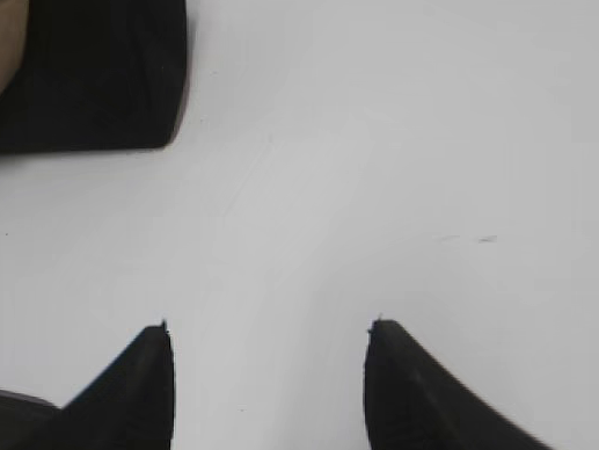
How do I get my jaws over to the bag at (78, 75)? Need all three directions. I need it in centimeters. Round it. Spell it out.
left: eleven centimetres, up: three centimetres and forward: twenty-seven centimetres

